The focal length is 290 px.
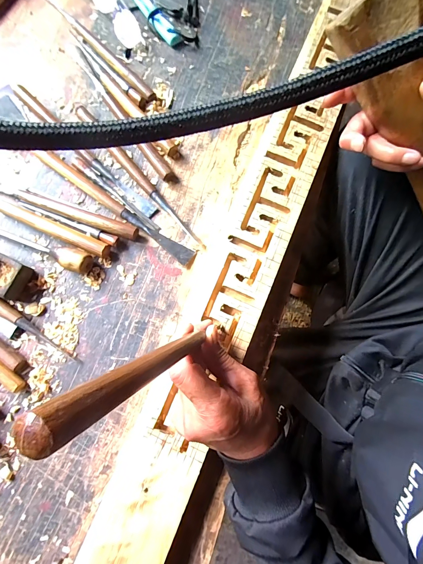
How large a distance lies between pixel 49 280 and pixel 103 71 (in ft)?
1.02

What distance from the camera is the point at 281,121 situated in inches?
14.87

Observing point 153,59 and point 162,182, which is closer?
point 162,182

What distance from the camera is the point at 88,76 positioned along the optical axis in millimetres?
414

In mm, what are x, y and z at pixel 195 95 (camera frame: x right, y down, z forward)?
(-23, -274, 420)

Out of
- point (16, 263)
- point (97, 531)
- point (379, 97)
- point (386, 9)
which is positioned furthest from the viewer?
point (16, 263)

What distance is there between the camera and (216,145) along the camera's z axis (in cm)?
40.5

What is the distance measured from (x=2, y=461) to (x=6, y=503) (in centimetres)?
4.4

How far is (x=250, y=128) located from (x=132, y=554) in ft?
1.73

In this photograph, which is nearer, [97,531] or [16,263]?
[97,531]

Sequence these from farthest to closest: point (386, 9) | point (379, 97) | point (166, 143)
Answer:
point (166, 143), point (379, 97), point (386, 9)

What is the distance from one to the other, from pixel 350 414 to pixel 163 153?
1.441 feet

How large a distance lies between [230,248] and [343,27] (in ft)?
0.71

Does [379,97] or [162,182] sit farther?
[162,182]

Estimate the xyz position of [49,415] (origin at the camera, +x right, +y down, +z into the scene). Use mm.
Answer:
(-50, 41, 88)

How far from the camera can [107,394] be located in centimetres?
11.4

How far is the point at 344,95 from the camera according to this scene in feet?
0.96

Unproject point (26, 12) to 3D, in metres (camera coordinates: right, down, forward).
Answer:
(-0.284, -0.415, 0.440)

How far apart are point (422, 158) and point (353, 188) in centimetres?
9.9

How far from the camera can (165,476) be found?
0.979ft

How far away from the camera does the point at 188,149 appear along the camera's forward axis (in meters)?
0.40

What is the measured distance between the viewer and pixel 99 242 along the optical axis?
362mm

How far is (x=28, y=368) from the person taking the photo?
345 mm
